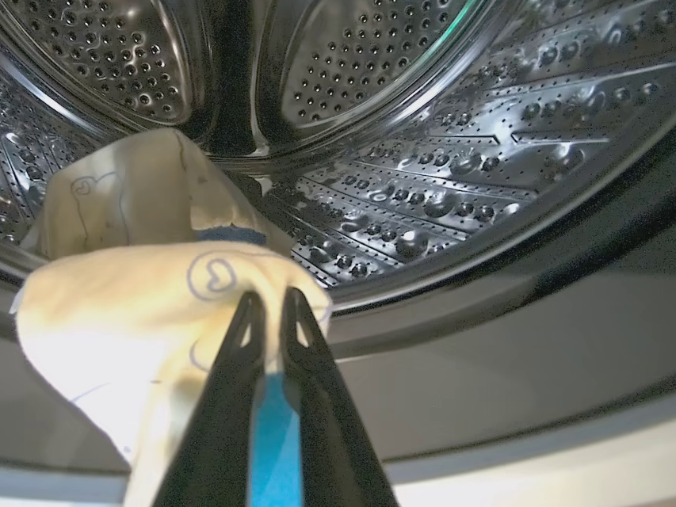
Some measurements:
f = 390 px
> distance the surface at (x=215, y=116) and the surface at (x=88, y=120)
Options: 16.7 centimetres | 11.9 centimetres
11.9 centimetres
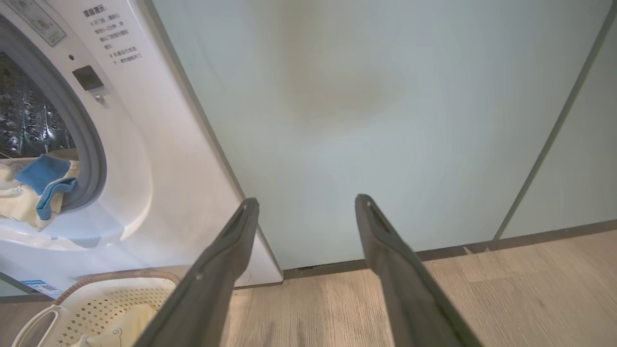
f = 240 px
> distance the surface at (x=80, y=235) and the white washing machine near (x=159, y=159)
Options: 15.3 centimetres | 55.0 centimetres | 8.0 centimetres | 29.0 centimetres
29.0 centimetres
